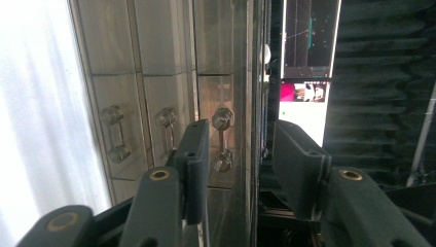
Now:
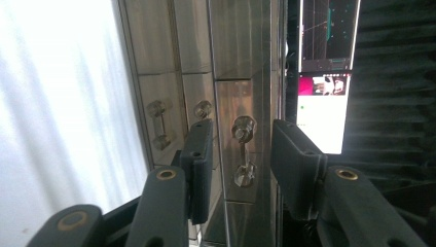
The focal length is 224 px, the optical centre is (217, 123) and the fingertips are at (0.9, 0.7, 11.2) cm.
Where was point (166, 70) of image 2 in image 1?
[124, 71]
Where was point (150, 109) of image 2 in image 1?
[104, 115]
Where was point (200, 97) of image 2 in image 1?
[165, 102]
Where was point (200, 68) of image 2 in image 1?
[167, 69]
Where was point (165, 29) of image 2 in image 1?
[122, 22]
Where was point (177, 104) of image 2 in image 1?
[137, 110]
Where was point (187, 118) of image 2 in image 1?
[149, 126]
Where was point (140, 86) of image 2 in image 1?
[94, 89]
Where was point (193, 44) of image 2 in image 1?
[161, 44]
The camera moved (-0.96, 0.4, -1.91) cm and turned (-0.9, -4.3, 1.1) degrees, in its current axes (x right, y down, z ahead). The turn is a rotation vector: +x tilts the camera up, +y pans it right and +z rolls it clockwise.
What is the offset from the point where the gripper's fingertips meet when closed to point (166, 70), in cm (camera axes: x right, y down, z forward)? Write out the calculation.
Match in image 1: (124, 71)
Lens distortion: small
Corrected for the turn = (124, 71) rotated by (0.9, 4.3, -1.1) degrees = (142, 70)
Parallax in x = 142 - 166 = -24 px
Pixels from centre = 142 - 217 = -75 px
Depth = (focal length * move right - pixels from centre * move ahead) / parallax = (224 * (-0.96) - (-75) * (-1.91)) / (-24) = (-215.04 - 143.25) / (-24) = -358.29 / (-24) = 14.9 cm
Right of the camera = (x - centre x) * depth / focal length = (166 - 217) * 14.9 / 224 = -3.4 cm
Down from the camera = (y - centre y) * depth / focal length = (70 - 123) * 14.9 / 224 = -3.5 cm
Offset = (right, down, depth) - fingertips = (-3.4, -3.5, 14.9) - (0.9, 0.7, 11.2) = (-4.3, -4.2, 3.7) cm
Between the fingers? no
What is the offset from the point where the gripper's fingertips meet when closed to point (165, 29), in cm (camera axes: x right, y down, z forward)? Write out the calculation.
Match in image 1: (122, 22)
Lens distortion: small
Corrected for the turn = (122, 22) rotated by (0.9, 4.3, -1.1) degrees = (139, 22)
Parallax in x = 139 - 165 = -26 px
Pixels from centre = 139 - 217 = -78 px
Depth = (focal length * move right - pixels from centre * move ahead) / parallax = (224 * (-0.96) - (-78) * (-1.91)) / (-26) = (-215.04 - 148.98) / (-26) = -364.02 / (-26) = 14.0 cm
Right of the camera = (x - centre x) * depth / focal length = (165 - 217) * 14.0 / 224 = -3.2 cm
Down from the camera = (y - centre y) * depth / focal length = (29 - 123) * 14.0 / 224 = -5.9 cm
Offset = (right, down, depth) - fingertips = (-3.2, -5.9, 14.0) - (0.9, 0.7, 11.2) = (-4.1, -6.6, 2.8) cm
Between the fingers? no
